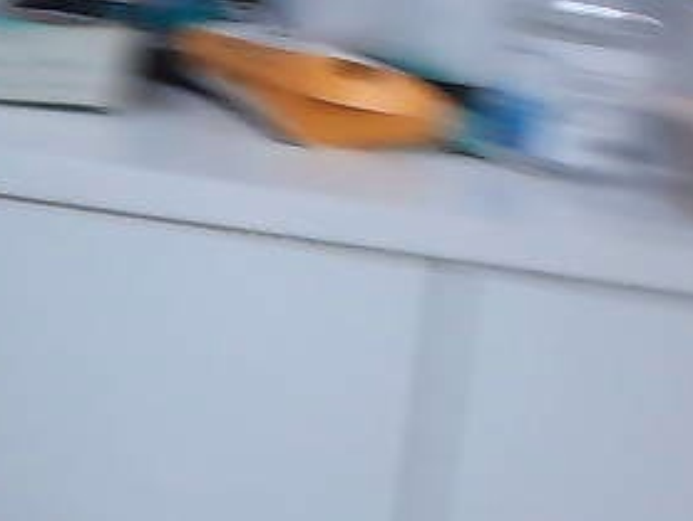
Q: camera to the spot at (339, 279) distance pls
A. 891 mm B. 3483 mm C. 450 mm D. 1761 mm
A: C.
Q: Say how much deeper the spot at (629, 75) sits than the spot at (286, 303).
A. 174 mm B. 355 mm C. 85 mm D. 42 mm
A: C.
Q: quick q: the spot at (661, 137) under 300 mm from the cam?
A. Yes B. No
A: B.
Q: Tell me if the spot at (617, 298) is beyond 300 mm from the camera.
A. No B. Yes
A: B.
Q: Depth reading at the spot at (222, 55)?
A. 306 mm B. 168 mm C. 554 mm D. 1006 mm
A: C.
